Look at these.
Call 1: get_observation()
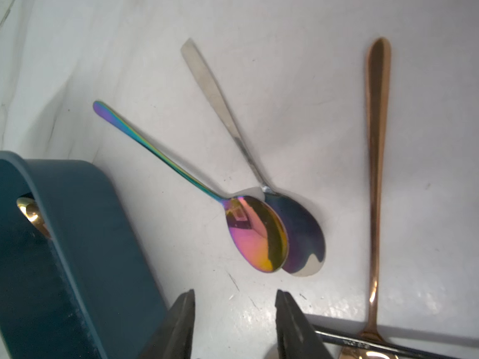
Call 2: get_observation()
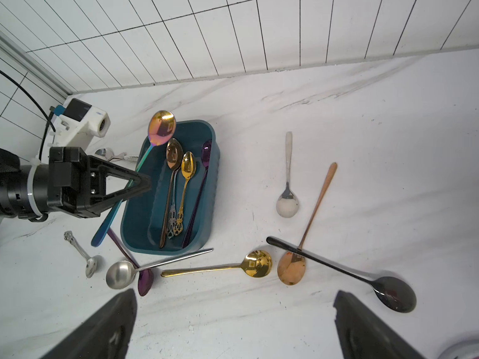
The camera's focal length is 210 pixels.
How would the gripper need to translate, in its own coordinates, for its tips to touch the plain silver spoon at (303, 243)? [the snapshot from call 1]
That's 4.0 centimetres to the right, 0.2 centimetres up and 3.6 centimetres forward.
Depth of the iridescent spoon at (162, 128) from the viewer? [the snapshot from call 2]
Around 33.4 centimetres.
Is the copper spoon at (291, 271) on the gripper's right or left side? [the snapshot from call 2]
Right, I think.
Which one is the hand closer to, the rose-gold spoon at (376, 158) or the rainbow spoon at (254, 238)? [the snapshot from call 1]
The rainbow spoon sits closer.
